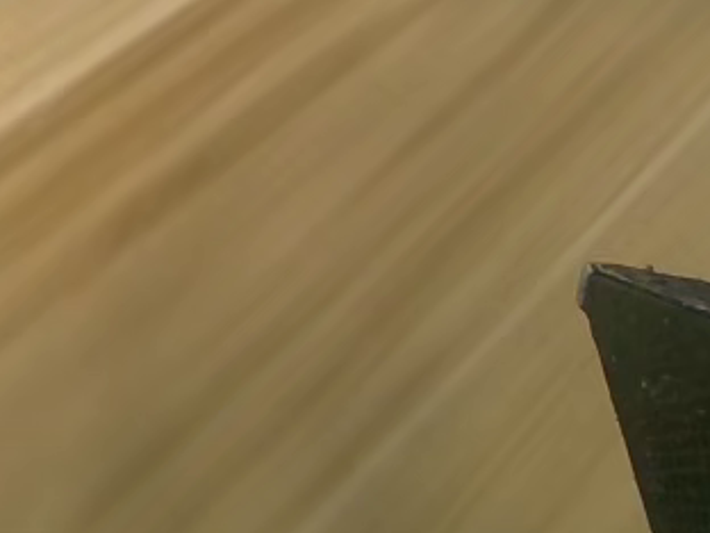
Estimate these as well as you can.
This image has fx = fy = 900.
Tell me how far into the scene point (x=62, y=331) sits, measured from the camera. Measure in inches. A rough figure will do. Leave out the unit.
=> 8
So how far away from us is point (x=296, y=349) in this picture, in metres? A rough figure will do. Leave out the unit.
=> 0.21
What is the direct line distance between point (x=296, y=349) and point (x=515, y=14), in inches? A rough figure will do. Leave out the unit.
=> 5
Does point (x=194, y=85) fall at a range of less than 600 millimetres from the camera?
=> yep
